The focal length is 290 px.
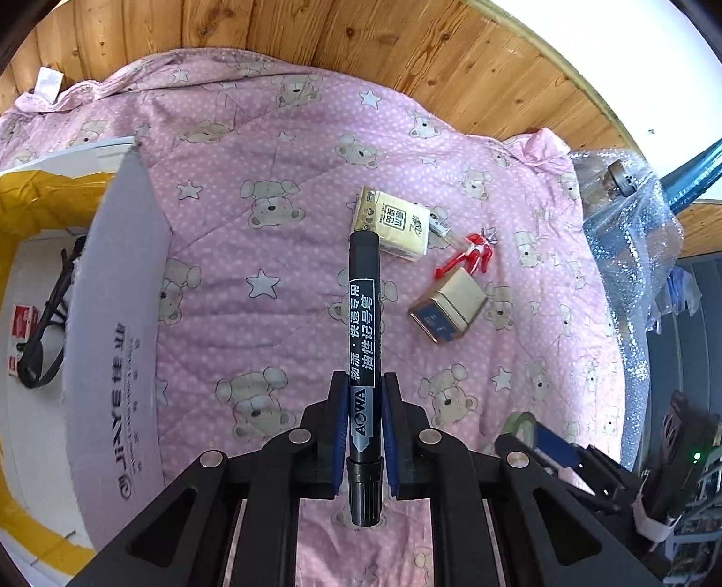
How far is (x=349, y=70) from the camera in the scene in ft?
1.00

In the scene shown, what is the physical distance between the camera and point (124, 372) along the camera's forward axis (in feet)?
0.41

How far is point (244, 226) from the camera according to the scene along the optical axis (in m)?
0.24

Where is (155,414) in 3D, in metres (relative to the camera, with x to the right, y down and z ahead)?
(-0.162, 0.093, 0.169)

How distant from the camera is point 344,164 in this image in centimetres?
30.1

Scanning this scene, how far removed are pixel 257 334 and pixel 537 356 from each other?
0.33 m

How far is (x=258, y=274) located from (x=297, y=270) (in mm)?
35

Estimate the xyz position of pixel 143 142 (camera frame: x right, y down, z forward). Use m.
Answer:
(-0.248, -0.176, 0.224)

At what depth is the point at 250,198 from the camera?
25.4 centimetres

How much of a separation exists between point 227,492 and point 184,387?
166 mm

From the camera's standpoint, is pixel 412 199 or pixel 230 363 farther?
pixel 412 199

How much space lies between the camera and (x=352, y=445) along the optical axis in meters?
0.11

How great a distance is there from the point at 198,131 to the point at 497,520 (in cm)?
38.3

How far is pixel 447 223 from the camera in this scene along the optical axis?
1.083 feet

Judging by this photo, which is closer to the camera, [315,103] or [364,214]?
[364,214]

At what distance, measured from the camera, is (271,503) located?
51mm

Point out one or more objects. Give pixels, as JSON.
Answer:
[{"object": "red-and-white packet", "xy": [23, 326]}]

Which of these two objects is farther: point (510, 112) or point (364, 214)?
point (510, 112)
